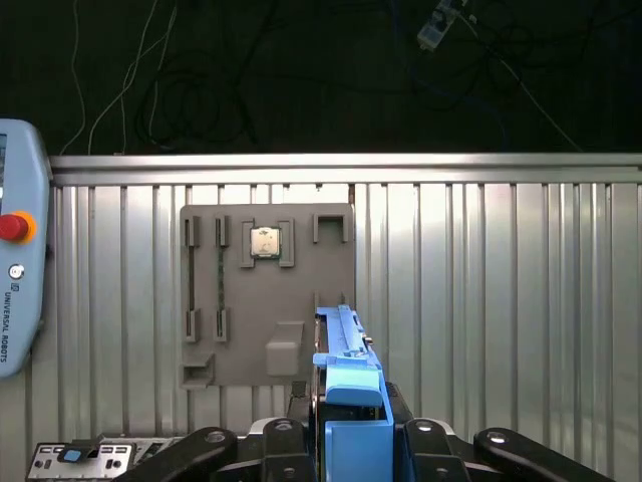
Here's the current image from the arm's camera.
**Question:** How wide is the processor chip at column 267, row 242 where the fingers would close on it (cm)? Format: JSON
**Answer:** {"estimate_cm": 3.3}

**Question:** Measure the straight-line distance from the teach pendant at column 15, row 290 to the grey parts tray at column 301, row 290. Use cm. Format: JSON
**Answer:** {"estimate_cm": 32.3}

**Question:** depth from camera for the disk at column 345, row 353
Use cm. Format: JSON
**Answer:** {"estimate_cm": 15.6}

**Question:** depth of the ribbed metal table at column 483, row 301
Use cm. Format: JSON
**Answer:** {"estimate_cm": 48.4}

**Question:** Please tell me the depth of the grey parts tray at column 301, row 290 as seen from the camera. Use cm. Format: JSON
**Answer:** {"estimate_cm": 47.2}

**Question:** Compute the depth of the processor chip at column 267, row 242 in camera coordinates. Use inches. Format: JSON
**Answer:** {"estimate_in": 18.1}

